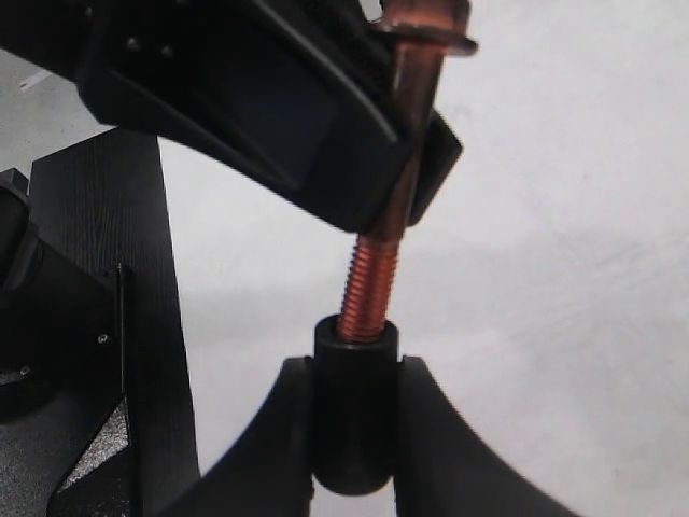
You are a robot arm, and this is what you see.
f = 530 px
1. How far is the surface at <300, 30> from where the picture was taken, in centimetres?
Roughly 8.4 centimetres.
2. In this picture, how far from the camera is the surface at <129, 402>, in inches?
Looks like 16.7 inches.
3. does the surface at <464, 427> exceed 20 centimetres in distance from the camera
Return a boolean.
False
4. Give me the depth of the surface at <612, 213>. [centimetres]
I'd estimate 41.2 centimetres.
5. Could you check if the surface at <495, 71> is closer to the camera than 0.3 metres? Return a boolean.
False
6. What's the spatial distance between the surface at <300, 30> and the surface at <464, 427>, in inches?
2.7 inches
